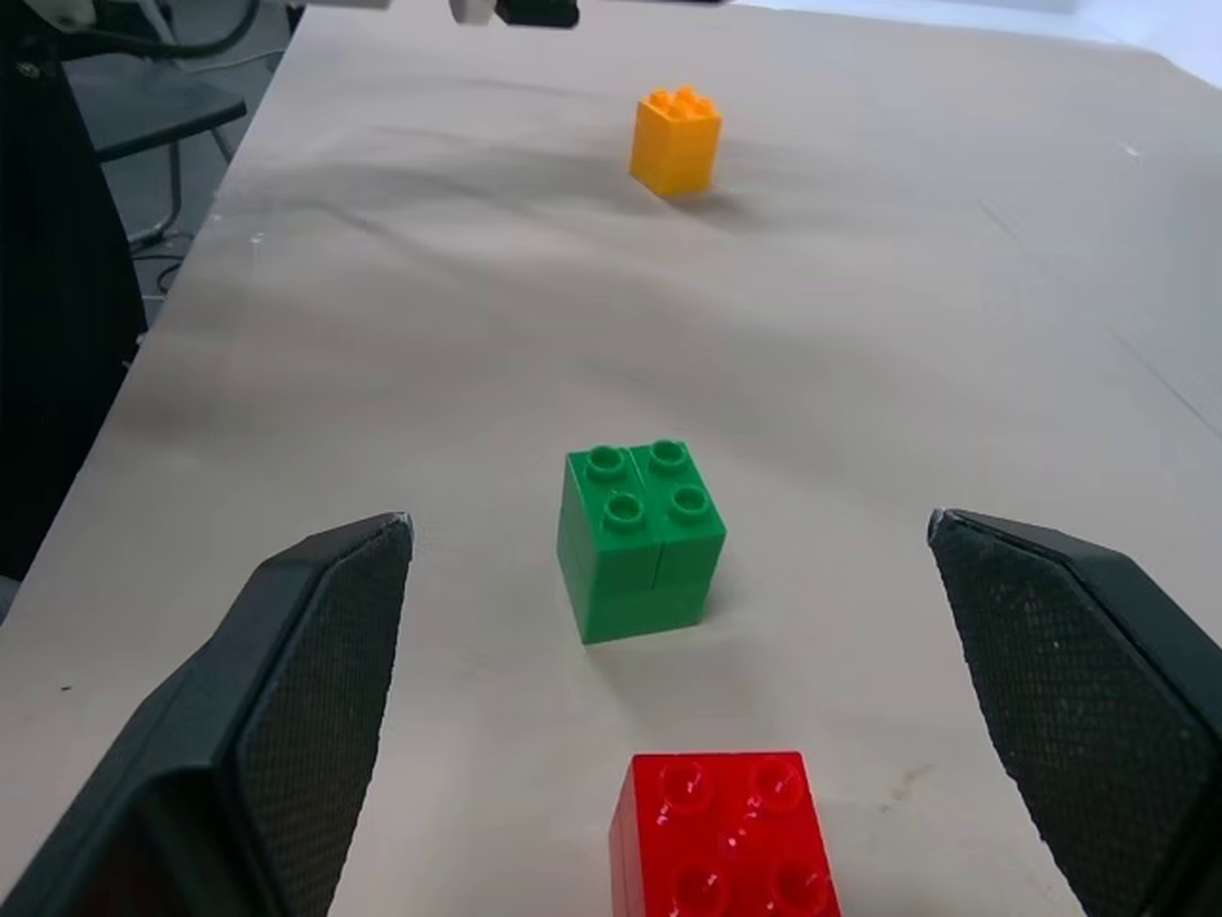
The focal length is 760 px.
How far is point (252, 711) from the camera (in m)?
0.060
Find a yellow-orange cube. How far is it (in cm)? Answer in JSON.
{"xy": [676, 134], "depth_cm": 33.8}
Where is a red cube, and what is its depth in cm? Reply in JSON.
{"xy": [715, 831], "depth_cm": 11.4}
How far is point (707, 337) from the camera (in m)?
0.274
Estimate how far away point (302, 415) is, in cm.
22.5
